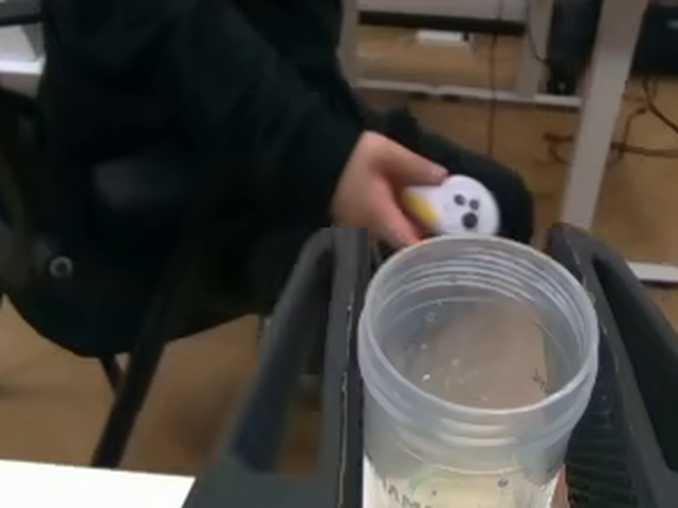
For this image, determine the depth of point (672, 256). (Unit: m)

1.75 m

Compared to point (155, 322), how much farther from the lens is point (566, 54), in m?

1.67 m

Let me check the distance from point (17, 334) to point (180, 175). (Unit: m)

0.96 m

Distance of point (180, 175) from the lens, in m?

0.73 m

